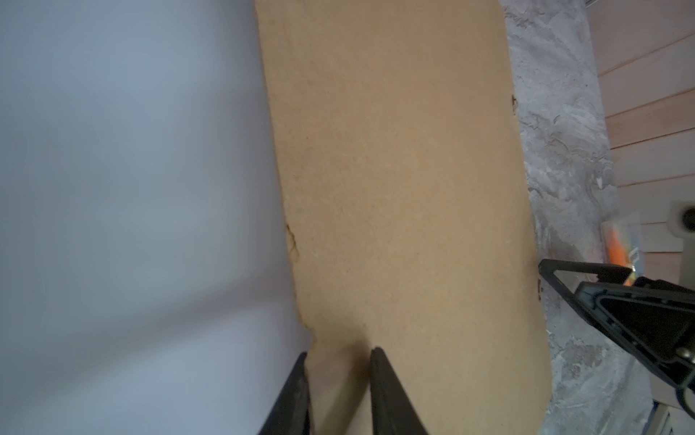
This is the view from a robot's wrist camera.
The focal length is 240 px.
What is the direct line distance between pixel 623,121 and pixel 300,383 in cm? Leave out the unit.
67.6

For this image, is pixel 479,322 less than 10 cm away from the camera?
No.

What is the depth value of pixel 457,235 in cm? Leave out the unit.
15.5

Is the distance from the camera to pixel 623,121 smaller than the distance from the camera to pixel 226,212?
No.

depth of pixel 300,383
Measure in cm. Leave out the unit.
7.6

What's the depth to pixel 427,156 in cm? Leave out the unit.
14.0

